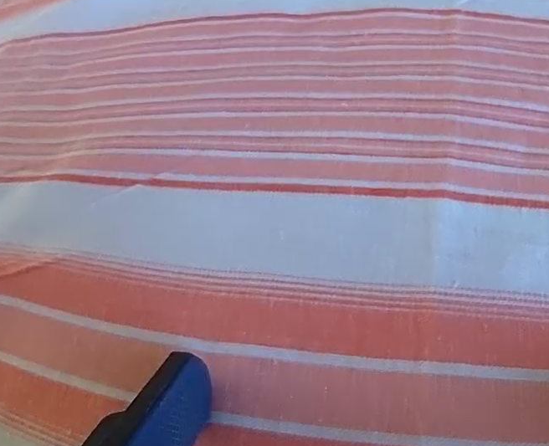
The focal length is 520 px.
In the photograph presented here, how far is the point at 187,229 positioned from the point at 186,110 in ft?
0.16

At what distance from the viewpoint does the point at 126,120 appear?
0.17 metres

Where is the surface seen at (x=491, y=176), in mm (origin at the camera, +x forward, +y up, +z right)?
(127, 12, 57)

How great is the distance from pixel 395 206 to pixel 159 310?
6.7 cm

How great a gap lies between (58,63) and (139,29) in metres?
0.04

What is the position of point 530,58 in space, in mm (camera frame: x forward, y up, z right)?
(146, 54, 80)

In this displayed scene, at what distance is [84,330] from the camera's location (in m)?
0.13

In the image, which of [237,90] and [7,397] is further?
[237,90]

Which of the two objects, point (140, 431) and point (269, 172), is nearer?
point (140, 431)

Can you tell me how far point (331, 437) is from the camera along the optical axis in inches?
4.06

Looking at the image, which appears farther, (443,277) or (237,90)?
(237,90)

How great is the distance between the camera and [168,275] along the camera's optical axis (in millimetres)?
135

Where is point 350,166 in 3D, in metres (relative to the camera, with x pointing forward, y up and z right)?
(0.140, 0.015, 0.021)

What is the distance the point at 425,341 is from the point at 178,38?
0.488 feet

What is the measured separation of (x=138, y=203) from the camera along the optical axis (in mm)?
152

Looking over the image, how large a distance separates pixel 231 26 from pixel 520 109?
11.3cm

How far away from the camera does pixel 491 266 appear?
11.4 cm

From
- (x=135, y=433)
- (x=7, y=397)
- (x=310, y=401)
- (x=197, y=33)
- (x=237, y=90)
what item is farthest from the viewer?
(x=197, y=33)

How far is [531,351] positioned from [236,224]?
0.265 ft

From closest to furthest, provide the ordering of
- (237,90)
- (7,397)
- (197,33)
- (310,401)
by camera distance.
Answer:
(310,401) → (7,397) → (237,90) → (197,33)

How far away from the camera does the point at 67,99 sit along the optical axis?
193 millimetres

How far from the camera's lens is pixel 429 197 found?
12.8 centimetres

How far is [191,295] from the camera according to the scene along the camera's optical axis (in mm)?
131
